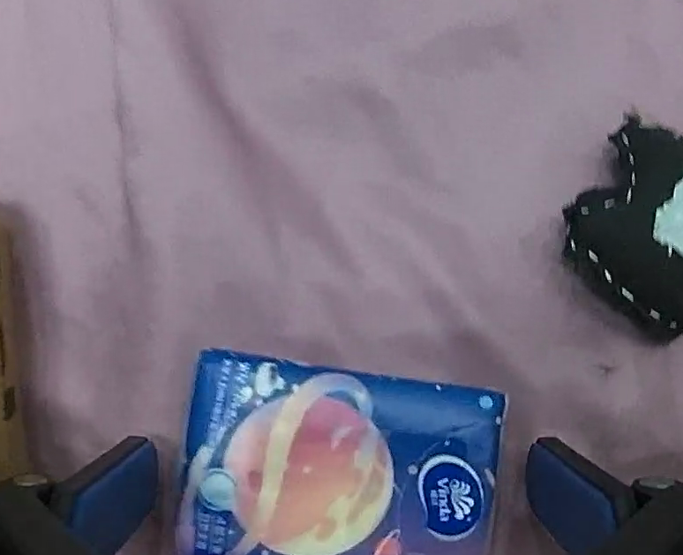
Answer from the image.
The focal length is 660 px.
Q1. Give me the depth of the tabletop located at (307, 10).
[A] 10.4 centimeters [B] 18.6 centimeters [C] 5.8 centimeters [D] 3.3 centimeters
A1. B

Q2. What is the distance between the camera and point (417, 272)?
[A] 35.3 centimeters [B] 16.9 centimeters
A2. B

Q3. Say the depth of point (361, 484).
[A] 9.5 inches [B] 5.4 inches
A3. B

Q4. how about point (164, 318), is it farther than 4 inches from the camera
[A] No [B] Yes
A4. B

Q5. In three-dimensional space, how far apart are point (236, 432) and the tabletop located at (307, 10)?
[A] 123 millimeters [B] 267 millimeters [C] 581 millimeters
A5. A

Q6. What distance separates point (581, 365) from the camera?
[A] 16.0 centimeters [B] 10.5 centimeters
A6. A

